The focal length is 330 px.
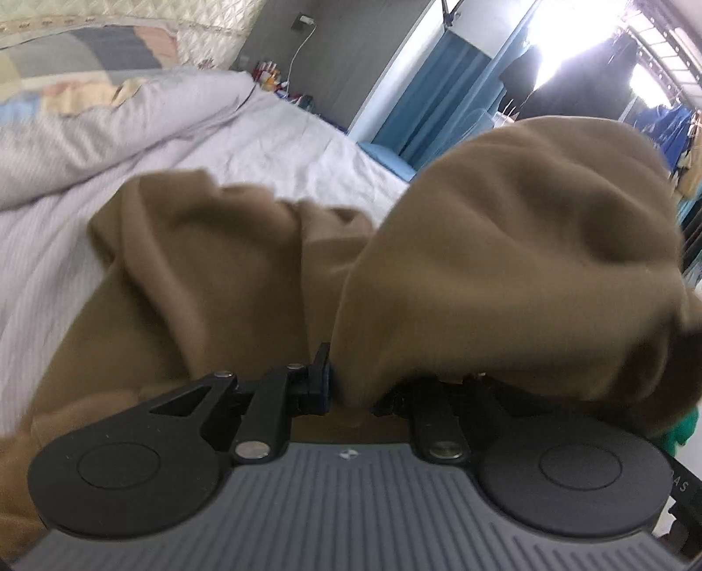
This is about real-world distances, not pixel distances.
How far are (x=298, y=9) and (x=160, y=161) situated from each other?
3.990 ft

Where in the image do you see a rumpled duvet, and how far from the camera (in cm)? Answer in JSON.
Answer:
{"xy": [110, 132], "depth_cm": 30.3}

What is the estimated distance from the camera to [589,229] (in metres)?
0.094

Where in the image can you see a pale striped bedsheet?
(66, 272)

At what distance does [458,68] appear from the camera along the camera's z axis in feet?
6.281

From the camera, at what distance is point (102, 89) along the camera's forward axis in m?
0.300

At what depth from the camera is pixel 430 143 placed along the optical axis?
2.138m

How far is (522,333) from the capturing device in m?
0.078

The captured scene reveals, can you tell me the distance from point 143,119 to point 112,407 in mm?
398

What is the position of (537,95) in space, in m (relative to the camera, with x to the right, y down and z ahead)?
(0.876, -0.850, 1.174)

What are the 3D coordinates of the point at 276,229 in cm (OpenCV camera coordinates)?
(-7.0, -4.6, 30.3)

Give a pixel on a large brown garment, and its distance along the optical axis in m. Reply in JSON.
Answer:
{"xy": [220, 264], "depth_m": 0.275}

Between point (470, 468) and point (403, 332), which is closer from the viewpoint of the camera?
point (470, 468)

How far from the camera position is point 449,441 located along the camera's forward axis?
0.063m

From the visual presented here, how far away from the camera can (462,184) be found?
4.18 inches

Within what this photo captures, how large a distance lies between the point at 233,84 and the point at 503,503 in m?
0.785

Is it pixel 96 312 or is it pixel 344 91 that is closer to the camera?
pixel 96 312

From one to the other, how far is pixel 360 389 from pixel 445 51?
253.2cm

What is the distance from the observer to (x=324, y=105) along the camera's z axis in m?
1.445

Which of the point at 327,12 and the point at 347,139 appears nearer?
the point at 347,139
